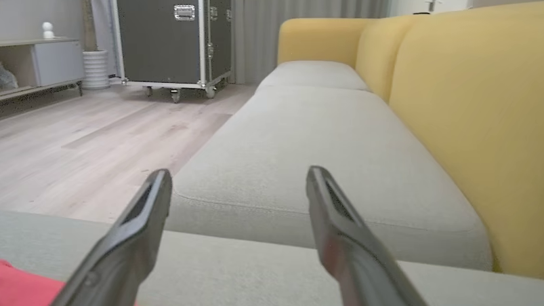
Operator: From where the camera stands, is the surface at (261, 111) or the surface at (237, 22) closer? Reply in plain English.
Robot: Between the surface at (261, 111) and the surface at (237, 22), the one closer to the camera is the surface at (261, 111).
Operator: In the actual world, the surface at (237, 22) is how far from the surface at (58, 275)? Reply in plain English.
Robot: The estimated distance from the surface at (58, 275) to the surface at (237, 22) is 344.3 cm.
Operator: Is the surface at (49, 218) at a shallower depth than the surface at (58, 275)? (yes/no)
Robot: No.
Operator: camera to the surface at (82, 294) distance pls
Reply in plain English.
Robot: The surface at (82, 294) sits 6.4 cm from the camera.
